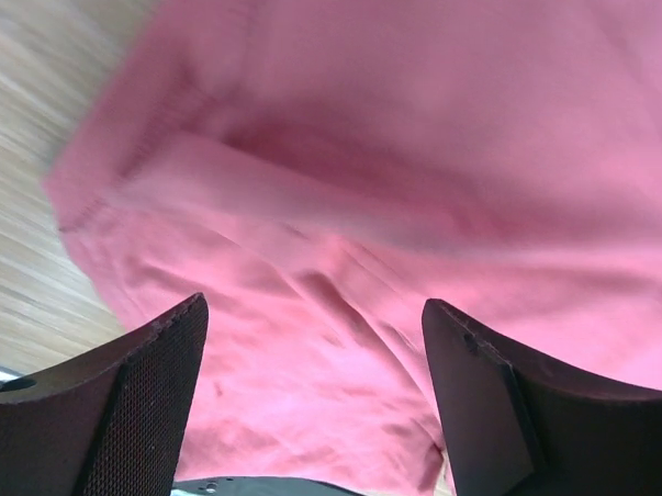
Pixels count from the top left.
The point at <19, 175> closer than 7 centimeters to the lens?
no
Please give distance of the point at <19, 175> from the red cloth at pixel <393, 203>. Round it.
about 13 centimeters
i need the depth for the red cloth at pixel <393, 203>
Round it.
about 16 centimeters
As seen in the photo, which lies farther from the camera: the point at <618, 229> or the point at <390, 328>?
the point at <390, 328>
Which one's further back, the point at <155, 199> or the point at <282, 474>?
the point at <282, 474>
From the camera, how far is the point at <554, 193>? Round it.
about 16 centimeters
